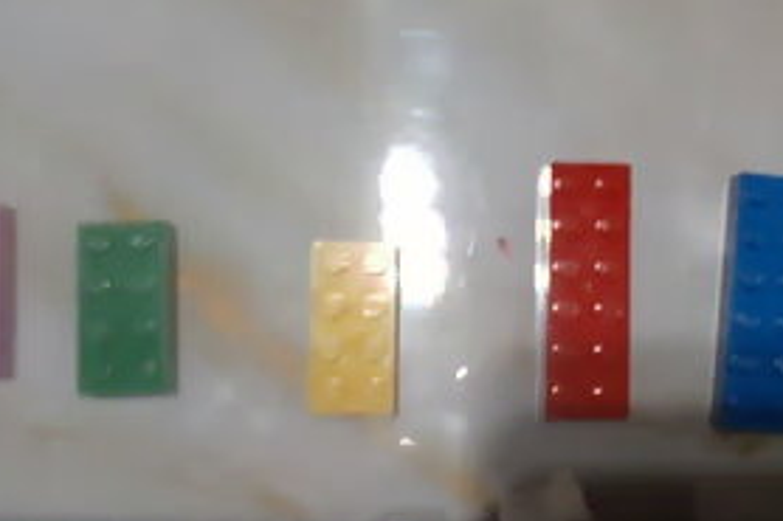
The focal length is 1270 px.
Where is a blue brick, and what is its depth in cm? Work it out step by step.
Position in the image: (770, 223)
Edge pixels: (758, 428), (776, 178)
Apparent span = sqrt((776 - 758)^2 + (428 - 178)^2) = 251 px
Real span: about 4.8 cm
Distance = focal length * real span / apparent span = 1270 * 4.8 / 251 = 24.3 cm
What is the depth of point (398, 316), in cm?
24.8
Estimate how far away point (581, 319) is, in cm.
24.2
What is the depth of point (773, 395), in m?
0.24
